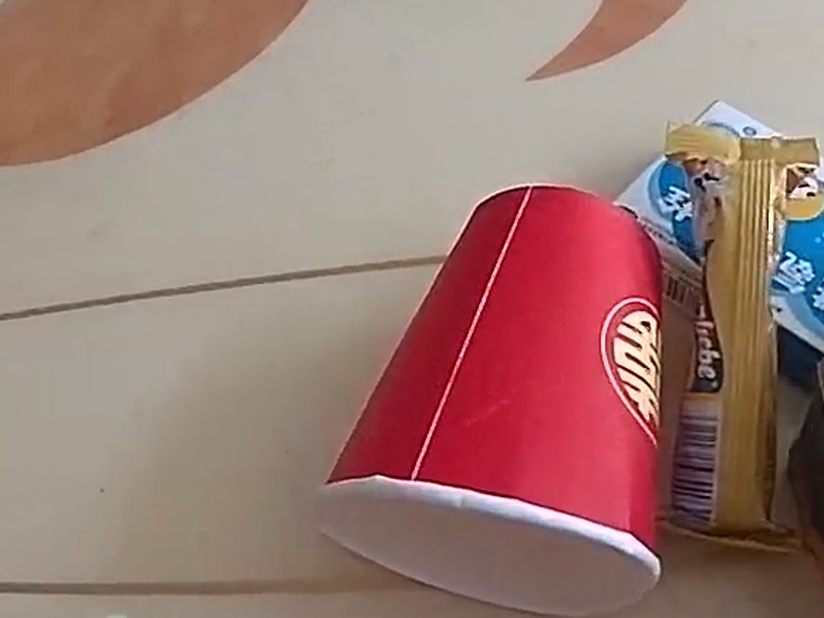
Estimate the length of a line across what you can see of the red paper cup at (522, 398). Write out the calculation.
Actual size ≈ 6.3 cm
Endpoints: (403, 336), (655, 468)
Apparent size = sqrt((655 - 403)^2 + (468 - 336)^2) = 284 px
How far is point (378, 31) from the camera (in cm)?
33.0
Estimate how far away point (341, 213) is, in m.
0.281
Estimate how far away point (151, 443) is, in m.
0.243
